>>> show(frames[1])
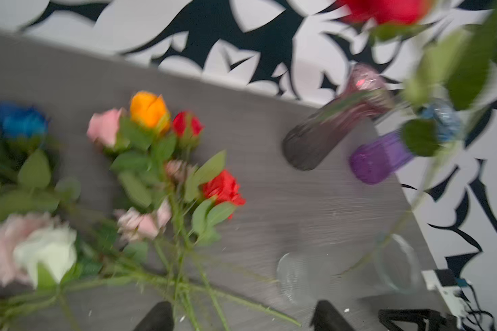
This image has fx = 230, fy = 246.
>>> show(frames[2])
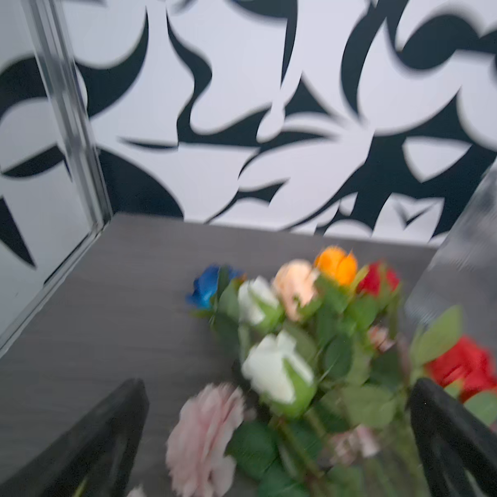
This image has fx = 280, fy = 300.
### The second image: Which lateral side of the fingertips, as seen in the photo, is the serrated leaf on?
right

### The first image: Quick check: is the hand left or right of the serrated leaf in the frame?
right

